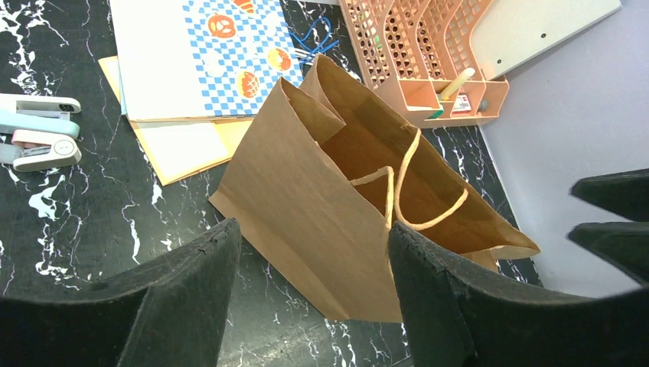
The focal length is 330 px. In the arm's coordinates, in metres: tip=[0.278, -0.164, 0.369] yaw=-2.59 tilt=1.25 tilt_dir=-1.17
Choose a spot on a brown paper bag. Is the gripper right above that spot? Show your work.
Brown paper bag: at (285, 164)
Going straight down, the gripper lands at: (205, 277)
Gap right in the image ~ 0.026 m
Gap up in the image ~ 0.080 m
Image right, in the arm's axes = (cos(yaw), sin(yaw)) = (cos(-2.59), sin(-2.59)) = (-0.852, -0.524)
Image up, in the arm's axes = (-sin(yaw), cos(yaw)) = (0.524, -0.852)
Move = gap right * image right + gap up * image up = 0.026 * (-0.852, -0.524) + 0.080 * (0.524, -0.852) = (0.020, -0.082) m
Target = tip + move = (0.278, -0.164) + (0.020, -0.082) = (0.298, -0.246) m
Distance to move = sqrt(0.020**2 + (-0.082)**2) = 0.084 m
Lined up (within 0.02 m)? 0.084 >= 0.02, so no
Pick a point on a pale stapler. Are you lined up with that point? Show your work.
Pale stapler: at (34, 115)
Going straight down, the gripper lands at: (205, 277)
Gap right in the image ~ -0.228 m
Gap up in the image ~ 0.183 m
Image right, in the arm's axes = (cos(yaw), sin(yaw)) = (cos(-2.59), sin(-2.59)) = (-0.852, -0.524)
Image up, in the arm's axes = (-sin(yaw), cos(yaw)) = (0.524, -0.852)
Move = gap right * image right + gap up * image up = -0.228 * (-0.852, -0.524) + 0.183 * (0.524, -0.852) = (0.290, -0.036) m
Target = tip + move = (0.278, -0.164) + (0.290, -0.036) = (0.568, -0.200) m
Distance to move = sqrt(0.290**2 + (-0.036)**2) = 0.292 m
Lined up (within 0.02 m)? 0.292 >= 0.02, so no
